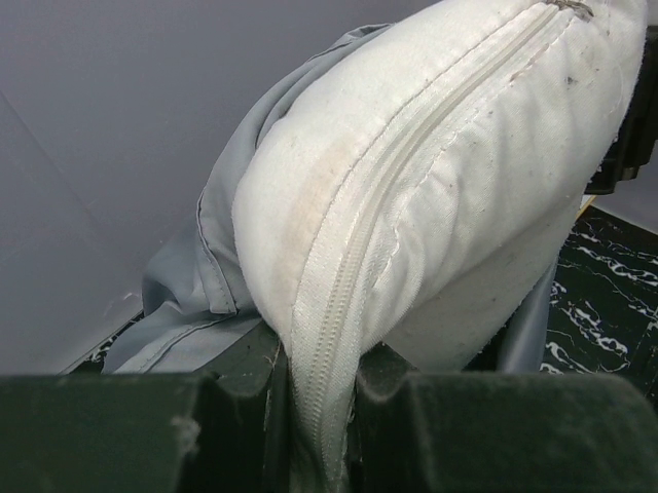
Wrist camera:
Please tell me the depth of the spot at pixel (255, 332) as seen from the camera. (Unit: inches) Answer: 4.0
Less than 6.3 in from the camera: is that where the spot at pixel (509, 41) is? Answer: Yes
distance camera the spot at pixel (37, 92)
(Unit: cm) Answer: 48.0
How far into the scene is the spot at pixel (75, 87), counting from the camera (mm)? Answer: 507
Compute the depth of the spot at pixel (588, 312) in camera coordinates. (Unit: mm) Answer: 677
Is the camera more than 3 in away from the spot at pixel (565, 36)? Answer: Yes
